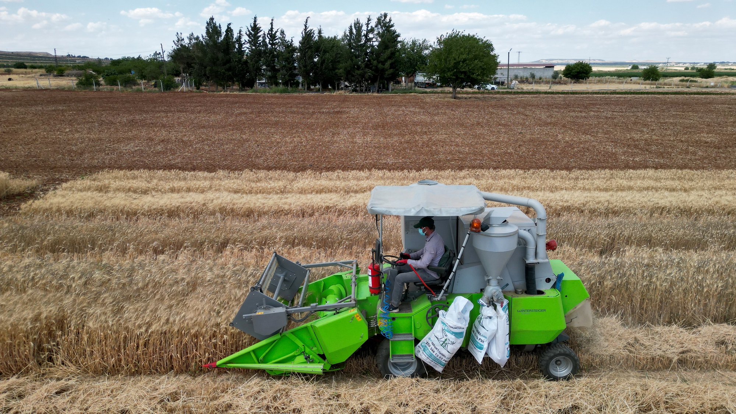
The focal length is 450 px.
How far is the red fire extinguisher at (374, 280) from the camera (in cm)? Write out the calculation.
Edge pixels: (373, 262), (375, 294)
True span: about 39.9 cm
Span in the image = sqrt((375 - 373)^2 + (294 - 262)^2) = 32 px
Depth = focal length * true span / span in the image = 450 * 39.9 / 32 = 561.1 cm
